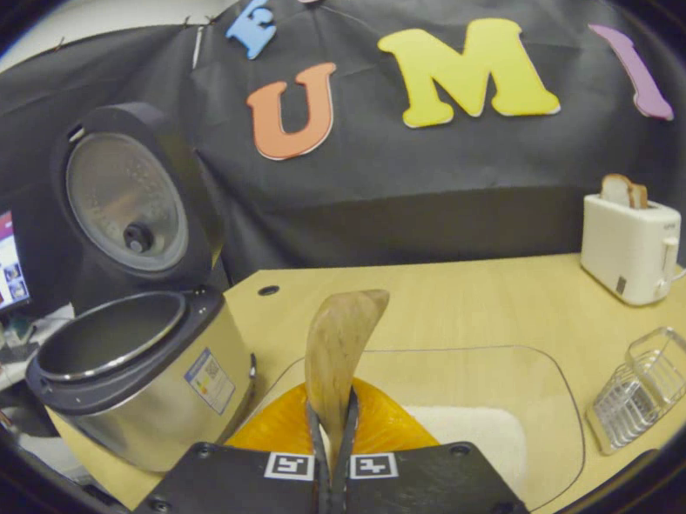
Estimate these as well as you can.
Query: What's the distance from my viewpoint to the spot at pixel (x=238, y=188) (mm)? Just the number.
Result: 913
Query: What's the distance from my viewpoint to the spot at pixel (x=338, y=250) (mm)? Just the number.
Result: 816
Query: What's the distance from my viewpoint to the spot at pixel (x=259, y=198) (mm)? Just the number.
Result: 876
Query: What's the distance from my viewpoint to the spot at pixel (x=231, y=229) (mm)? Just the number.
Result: 1003
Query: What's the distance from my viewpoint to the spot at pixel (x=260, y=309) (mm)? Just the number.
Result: 559
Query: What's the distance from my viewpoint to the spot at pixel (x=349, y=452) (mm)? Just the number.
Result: 72
